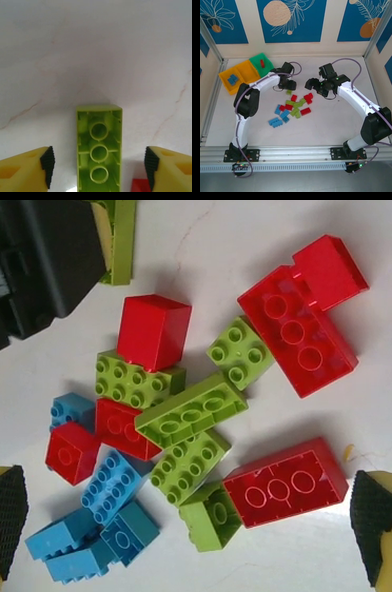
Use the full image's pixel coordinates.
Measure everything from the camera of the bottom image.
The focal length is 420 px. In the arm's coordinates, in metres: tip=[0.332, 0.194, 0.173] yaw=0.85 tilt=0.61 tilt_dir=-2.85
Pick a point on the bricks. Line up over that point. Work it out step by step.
Bricks: at (196, 414)
Spot straight below the gripper: (326, 371)
Gap right in the picture: about -0.078 m
Gap up in the picture: about -0.037 m
Picture right, in the arm's axes = (cos(yaw), sin(yaw)) = (cos(0.85), sin(0.85)) = (0.660, 0.751)
Picture up, in the arm's axes = (-sin(yaw), cos(yaw)) = (-0.751, 0.660)
Move = gap right * picture right + gap up * picture up = -0.078 * (0.660, 0.751) + (-0.037) * (-0.751, 0.660) = (-0.024, -0.083) m
Target = tip + move = (0.332, 0.194) + (-0.024, -0.083) = (0.308, 0.111) m
Length of the move = sqrt((-0.024)^2 + (-0.083)^2) = 0.086 m
Lined up already (within 0.02 m)? 0.086 >= 0.02, so no
